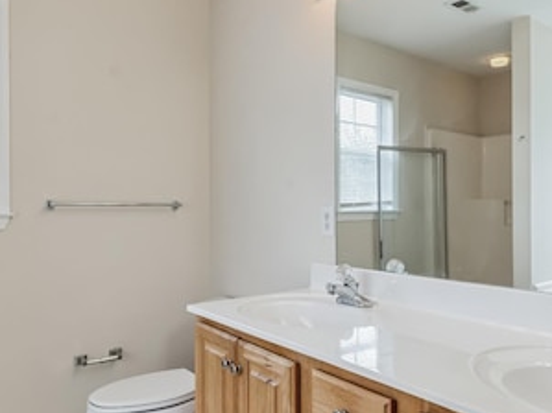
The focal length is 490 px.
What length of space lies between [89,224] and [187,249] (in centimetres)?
52

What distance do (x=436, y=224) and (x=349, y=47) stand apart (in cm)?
76

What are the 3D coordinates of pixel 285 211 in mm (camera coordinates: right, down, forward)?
(49, 19, 2160)

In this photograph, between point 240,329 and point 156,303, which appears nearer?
point 240,329

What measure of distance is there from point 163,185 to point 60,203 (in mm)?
503

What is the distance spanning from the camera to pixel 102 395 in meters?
2.03

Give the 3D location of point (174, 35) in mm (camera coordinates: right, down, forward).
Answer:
(-527, -908, 2630)

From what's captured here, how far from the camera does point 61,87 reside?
232 cm

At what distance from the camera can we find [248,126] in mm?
2403

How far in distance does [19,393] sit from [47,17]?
5.53 ft

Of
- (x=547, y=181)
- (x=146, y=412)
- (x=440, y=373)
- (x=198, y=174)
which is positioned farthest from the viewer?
(x=198, y=174)

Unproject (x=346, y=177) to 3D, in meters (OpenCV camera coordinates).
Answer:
(0.28, -0.11, 1.86)

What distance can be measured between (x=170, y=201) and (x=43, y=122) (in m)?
0.70

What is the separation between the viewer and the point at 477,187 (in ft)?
4.73

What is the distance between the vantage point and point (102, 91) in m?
2.42

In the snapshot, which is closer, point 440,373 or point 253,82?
point 440,373

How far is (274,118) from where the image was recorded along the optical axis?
222 cm

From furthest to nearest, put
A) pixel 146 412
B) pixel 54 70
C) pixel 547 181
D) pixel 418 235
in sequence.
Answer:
pixel 54 70, pixel 146 412, pixel 418 235, pixel 547 181

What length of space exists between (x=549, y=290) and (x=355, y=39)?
112 centimetres

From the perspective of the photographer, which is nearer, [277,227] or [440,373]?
[440,373]

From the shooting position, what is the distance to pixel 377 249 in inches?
69.0

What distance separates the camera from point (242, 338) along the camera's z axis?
1423 mm

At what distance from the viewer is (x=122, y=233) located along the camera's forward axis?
249 cm
